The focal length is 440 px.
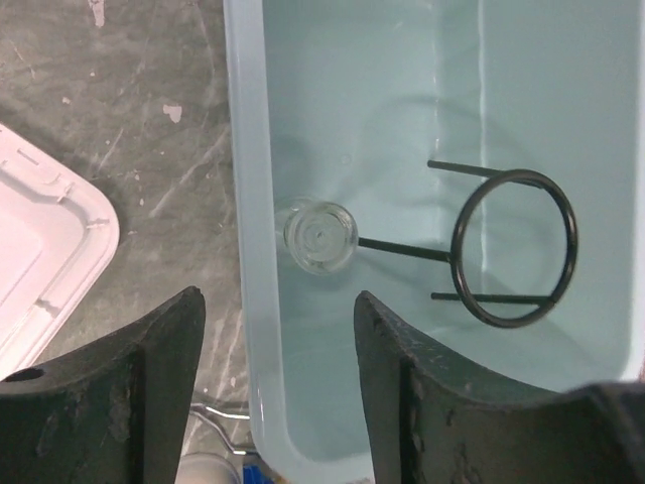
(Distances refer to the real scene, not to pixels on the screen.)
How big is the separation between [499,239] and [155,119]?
0.244 metres

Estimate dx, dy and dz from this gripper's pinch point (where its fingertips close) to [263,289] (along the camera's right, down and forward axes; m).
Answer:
(-0.007, -0.001, 0.012)

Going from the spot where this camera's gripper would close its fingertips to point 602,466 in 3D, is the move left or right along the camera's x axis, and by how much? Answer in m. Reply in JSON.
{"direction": "right", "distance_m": 0.037}

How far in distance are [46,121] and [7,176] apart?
0.040 m

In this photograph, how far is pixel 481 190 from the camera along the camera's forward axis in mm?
217

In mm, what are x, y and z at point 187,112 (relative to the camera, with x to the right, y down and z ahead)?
(-88, -85, 280)

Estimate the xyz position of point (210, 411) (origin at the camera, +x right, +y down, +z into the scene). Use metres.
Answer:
(-0.080, 0.120, 0.301)

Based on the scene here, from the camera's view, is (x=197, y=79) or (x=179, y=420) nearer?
(x=179, y=420)

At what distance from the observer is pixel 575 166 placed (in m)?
0.241

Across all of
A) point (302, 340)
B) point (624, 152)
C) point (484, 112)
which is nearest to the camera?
point (624, 152)

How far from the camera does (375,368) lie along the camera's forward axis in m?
0.108

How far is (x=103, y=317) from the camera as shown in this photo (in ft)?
0.890

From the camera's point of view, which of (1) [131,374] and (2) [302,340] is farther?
(2) [302,340]

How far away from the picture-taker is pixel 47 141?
0.826 feet

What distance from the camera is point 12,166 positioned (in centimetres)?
23.8

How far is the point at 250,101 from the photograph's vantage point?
15.3 centimetres

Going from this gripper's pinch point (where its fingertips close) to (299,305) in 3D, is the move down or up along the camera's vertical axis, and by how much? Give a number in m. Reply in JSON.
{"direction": "down", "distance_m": 0.028}

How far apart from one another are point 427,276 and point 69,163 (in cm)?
27.3

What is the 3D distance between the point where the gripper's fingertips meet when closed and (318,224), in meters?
0.084

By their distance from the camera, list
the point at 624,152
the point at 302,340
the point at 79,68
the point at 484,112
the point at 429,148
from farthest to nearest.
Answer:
the point at 429,148
the point at 302,340
the point at 484,112
the point at 79,68
the point at 624,152

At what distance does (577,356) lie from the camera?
0.826 feet

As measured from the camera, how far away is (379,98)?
12.94 inches

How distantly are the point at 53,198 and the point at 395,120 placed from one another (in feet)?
0.790

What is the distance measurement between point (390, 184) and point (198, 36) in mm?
171

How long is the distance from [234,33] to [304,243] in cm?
10.7

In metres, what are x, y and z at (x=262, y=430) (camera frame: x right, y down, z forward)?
(-0.023, 0.072, 0.164)

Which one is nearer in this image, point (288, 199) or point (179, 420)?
point (179, 420)
